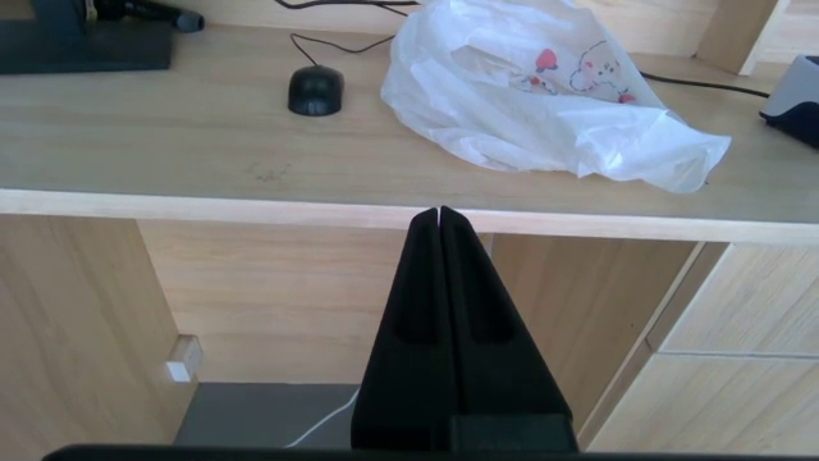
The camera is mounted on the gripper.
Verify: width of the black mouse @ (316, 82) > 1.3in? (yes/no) yes
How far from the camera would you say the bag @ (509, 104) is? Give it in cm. The bag @ (509, 104) appears at a camera distance of 28.6cm.
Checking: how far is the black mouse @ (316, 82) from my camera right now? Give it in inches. From the lens, the black mouse @ (316, 82) is about 15.2in away.
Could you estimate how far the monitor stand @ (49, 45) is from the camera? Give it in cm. In this image, the depth of the monitor stand @ (49, 45) is roughly 46.0cm.
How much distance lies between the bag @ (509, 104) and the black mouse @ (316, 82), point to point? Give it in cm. Measured in 3D, the distance from the bag @ (509, 104) to the black mouse @ (316, 82) is 19.1cm.
